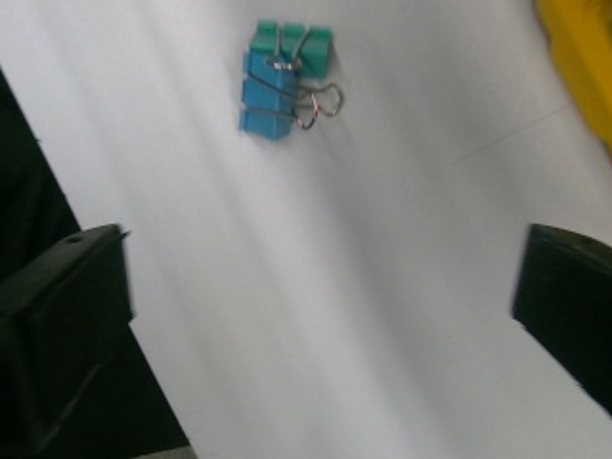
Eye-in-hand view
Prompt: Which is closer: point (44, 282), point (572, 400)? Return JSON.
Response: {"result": "point (44, 282)"}

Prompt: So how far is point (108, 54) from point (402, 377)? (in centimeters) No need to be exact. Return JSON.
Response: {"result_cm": 26}

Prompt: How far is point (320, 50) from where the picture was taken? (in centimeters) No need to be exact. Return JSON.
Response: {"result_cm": 22}

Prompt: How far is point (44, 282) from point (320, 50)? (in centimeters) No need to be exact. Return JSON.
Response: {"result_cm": 19}

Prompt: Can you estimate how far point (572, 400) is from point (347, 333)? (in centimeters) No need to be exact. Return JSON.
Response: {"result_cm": 13}

